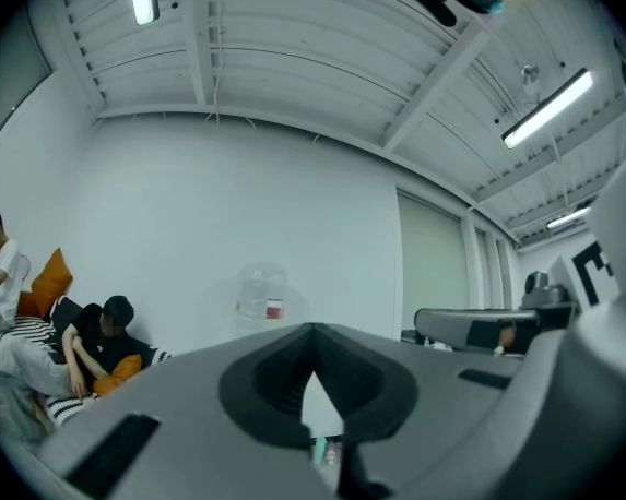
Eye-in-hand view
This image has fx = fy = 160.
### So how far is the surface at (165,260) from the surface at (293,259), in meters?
0.900 m.

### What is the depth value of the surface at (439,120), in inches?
44.7 in.

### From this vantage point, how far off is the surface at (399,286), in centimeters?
130.7 cm.

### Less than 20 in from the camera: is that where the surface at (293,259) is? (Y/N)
N.

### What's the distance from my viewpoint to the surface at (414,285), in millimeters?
1560 mm.

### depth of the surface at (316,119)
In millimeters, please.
1324 mm.

